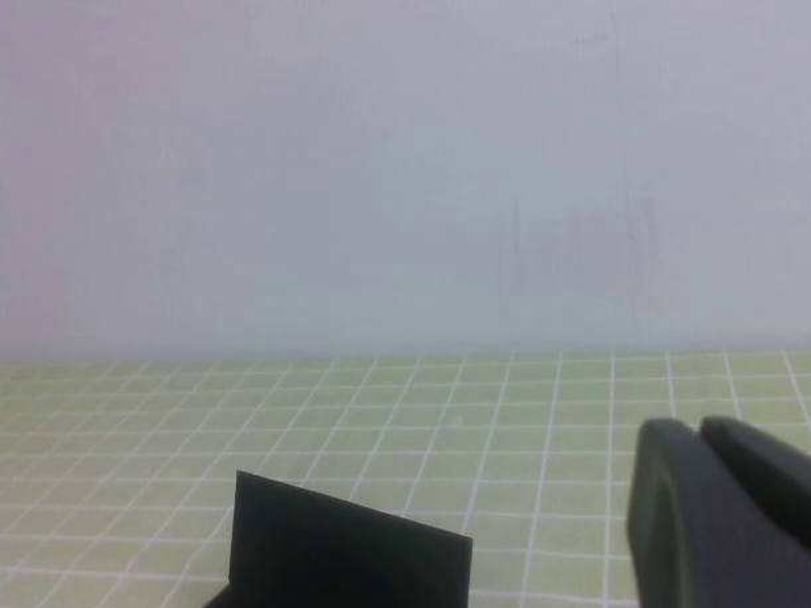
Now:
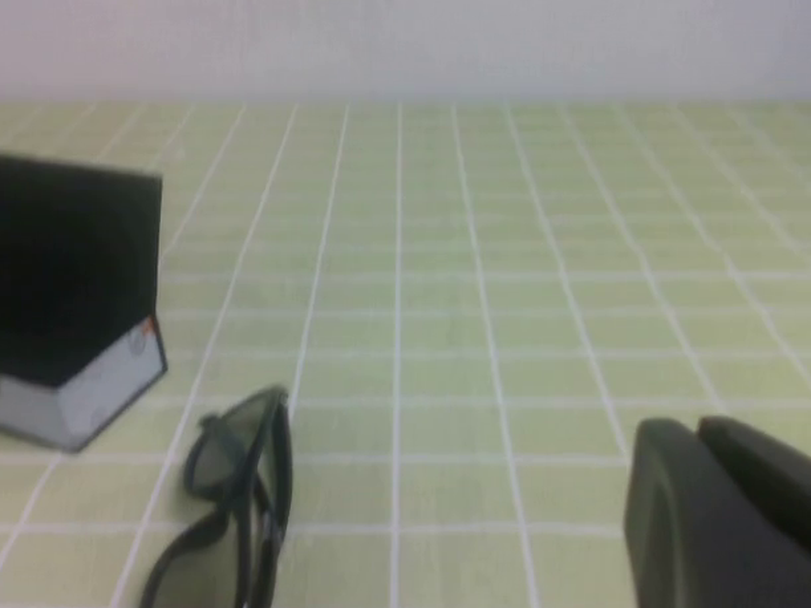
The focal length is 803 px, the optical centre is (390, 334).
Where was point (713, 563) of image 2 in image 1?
on the gripper
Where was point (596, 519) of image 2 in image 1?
out of view
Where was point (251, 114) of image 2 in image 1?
[523, 386]
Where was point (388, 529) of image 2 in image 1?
out of view
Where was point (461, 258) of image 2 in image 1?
hidden
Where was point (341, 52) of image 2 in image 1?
[608, 322]
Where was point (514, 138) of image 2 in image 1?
[803, 417]
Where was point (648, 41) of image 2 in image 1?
out of view
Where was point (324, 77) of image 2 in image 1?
[591, 343]
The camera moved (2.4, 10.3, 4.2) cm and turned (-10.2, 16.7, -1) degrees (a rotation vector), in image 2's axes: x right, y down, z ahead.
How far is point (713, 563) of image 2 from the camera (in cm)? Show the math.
Match in image 1: it moves with the camera, so can't triangulate
Depth: about 7.7 cm
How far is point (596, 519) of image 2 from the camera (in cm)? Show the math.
Match in image 1: out of view, so can't triangulate
Depth: about 31.1 cm
